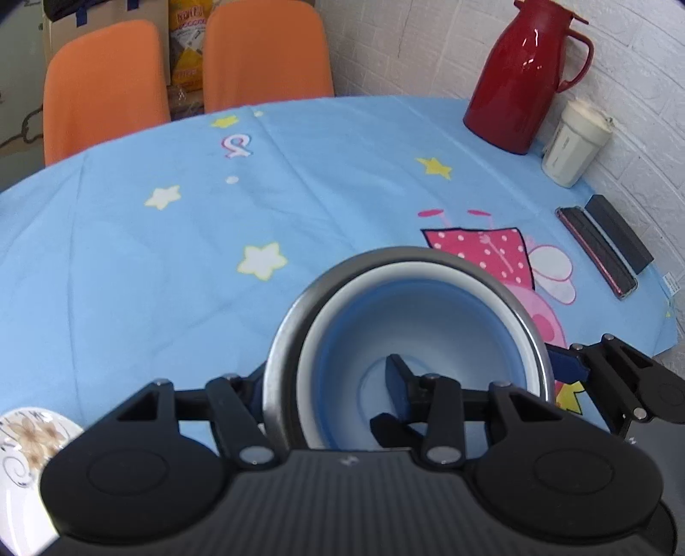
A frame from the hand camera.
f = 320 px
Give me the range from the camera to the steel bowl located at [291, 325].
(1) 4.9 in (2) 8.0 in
1
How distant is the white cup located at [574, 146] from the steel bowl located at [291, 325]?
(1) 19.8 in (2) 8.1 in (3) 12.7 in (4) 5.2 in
1
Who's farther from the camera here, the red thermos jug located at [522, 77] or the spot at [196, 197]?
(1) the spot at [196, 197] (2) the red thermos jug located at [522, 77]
2
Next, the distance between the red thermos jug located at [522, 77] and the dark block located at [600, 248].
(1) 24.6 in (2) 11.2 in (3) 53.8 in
2
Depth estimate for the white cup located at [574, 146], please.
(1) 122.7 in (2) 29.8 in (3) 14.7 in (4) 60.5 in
3
